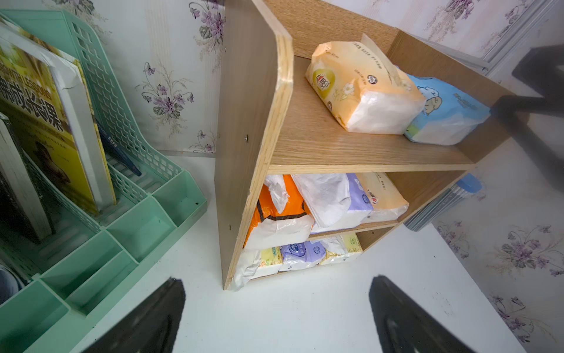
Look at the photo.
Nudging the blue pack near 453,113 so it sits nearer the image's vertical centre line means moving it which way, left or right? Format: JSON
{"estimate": "left"}
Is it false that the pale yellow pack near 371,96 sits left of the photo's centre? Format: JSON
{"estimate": "yes"}
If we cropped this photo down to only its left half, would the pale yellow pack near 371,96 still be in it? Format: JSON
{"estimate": "no"}
